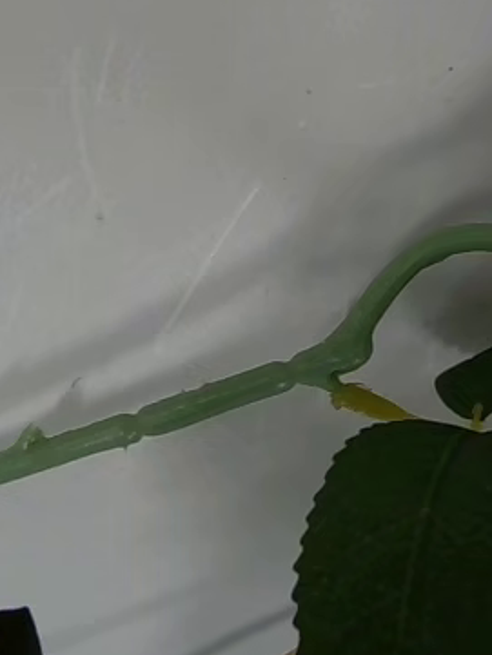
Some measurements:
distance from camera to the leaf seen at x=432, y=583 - 8.7 centimetres.
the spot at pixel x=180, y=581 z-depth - 17.0 centimetres.
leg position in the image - No leg in view.
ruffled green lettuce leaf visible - NO.
